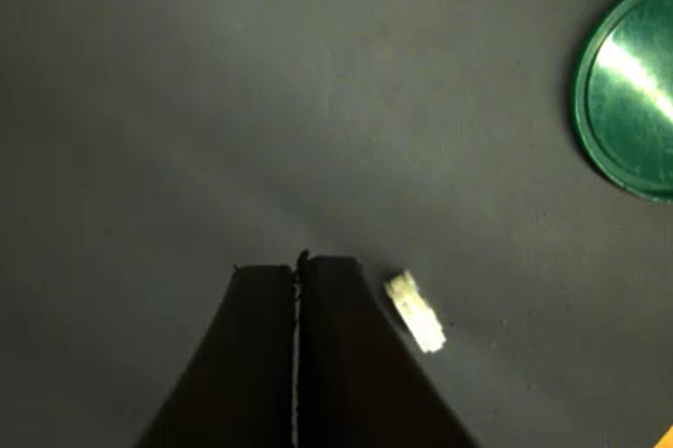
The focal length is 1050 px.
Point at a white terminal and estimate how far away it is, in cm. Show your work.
Location: (413, 308)
Opposite edges: (395, 278), (438, 348)
Size in pixels = √((438 - 395)² + (348 - 278)²) = 82 px
Actual size ≈ 2.6 cm
Distance = focal length × actual size / size in pixels = 1050 × 2.6 / 82 = 33.3 cm
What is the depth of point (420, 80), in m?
0.34
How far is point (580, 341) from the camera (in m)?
0.35
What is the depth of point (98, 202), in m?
0.34
